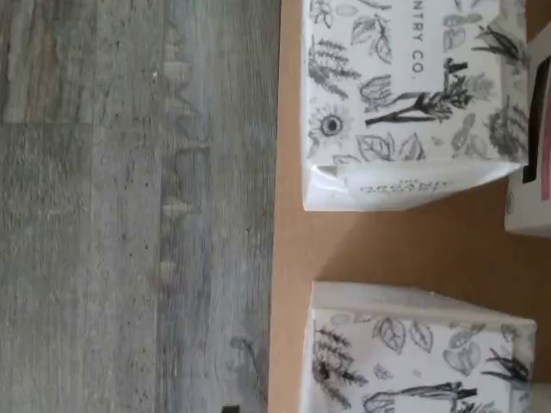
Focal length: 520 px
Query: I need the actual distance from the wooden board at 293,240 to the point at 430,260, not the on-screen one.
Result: Roughly 8.7 centimetres
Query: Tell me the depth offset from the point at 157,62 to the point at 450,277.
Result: Roughly -8.7 centimetres
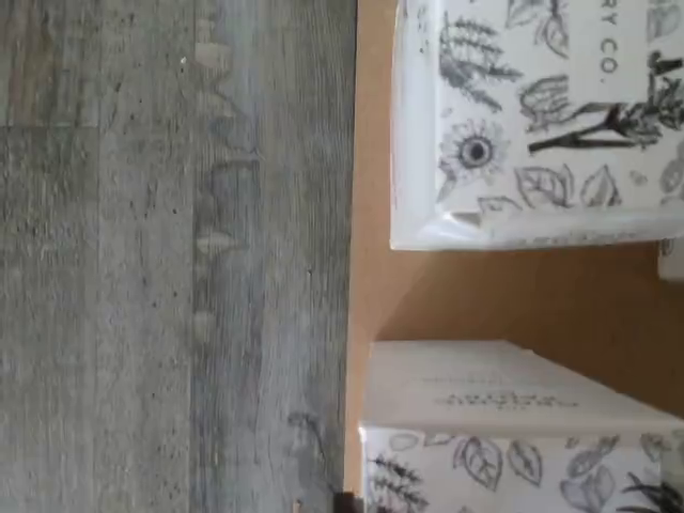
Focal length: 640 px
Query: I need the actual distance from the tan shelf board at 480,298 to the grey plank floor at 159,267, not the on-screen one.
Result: Roughly 18.8 centimetres
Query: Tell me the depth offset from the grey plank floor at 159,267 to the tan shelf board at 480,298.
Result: Roughly -7.0 centimetres
